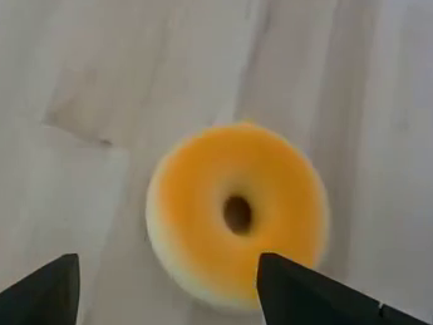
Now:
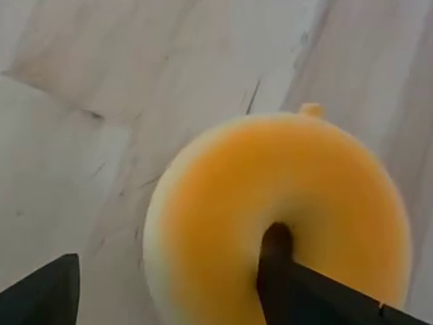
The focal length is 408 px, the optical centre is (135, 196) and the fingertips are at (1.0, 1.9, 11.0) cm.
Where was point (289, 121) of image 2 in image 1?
[231, 125]
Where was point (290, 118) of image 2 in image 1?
[232, 123]
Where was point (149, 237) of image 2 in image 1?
[150, 221]
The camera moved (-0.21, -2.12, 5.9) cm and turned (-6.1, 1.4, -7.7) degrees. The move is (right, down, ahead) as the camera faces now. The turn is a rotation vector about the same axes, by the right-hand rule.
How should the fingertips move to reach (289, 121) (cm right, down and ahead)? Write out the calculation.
Same point in image 1: (231, 125)
Lens distortion: small
Without the rotation = (231, 125) rotated by (6.1, -1.4, 7.7) degrees = (234, 93)
Parallax in x = 234 - 289 = -55 px
Pixels from centre = 234 - 135 = 99 px
Depth = (focal length · move right - pixels from centre · move ahead) / parallax = (408 · (-0.21) - 99 · 5.9) / (-55) = (-85.68 - 584.1) / (-55) = -669.78 / (-55) = 12.2 cm
Right of the camera = (x - centre x) · depth / focal length = (289 - 135) · 12.2 / 408 = 4.6 cm
Down from the camera = (y - centre y) · depth / focal length = (121 - 196) · 12.2 / 408 = -2.2 cm
Offset = (right, down, depth) - fingertips = (4.6, -2.2, 12.2) - (1.0, 1.9, 11.0) = (3.6, -4.1, 1.2) cm
Between the fingers? no
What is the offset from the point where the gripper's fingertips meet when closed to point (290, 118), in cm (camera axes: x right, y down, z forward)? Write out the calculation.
Same point in image 1: (232, 123)
Lens distortion: small
Without the rotation = (232, 123) rotated by (6.1, -1.4, 7.7) degrees = (236, 91)
Parallax in x = 236 - 290 = -54 px
Pixels from centre = 236 - 135 = 101 px
Depth = (focal length · move right - pixels from centre · move ahead) / parallax = (408 · (-0.21) - 101 · 5.9) / (-54) = (-85.68 - 595.9) / (-54) = -681.58 / (-54) = 12.6 cm
Right of the camera = (x - centre x) · depth / focal length = (290 - 135) · 12.6 / 408 = 4.8 cm
Down from the camera = (y - centre y) · depth / focal length = (118 - 196) · 12.6 / 408 = -2.4 cm
Offset = (right, down, depth) - fingertips = (4.8, -2.4, 12.6) - (1.0, 1.9, 11.0) = (3.8, -4.3, 1.6) cm
Between the fingers? no
